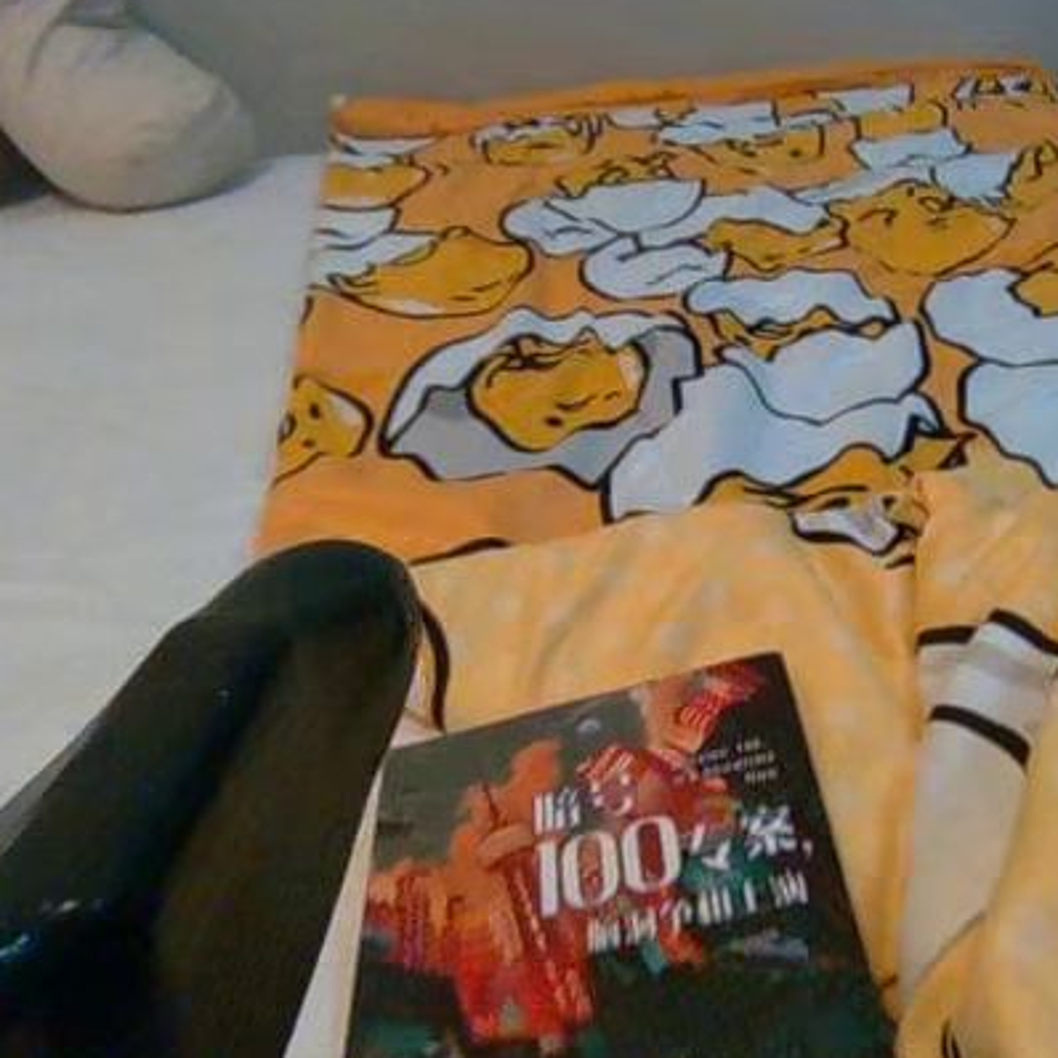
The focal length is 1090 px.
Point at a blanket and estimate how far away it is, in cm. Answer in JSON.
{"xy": [822, 368], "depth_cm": 60.4}
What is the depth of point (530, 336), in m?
0.661
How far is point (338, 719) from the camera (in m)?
0.085
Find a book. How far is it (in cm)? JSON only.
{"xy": [615, 939], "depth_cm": 29.7}
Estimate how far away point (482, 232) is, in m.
0.830
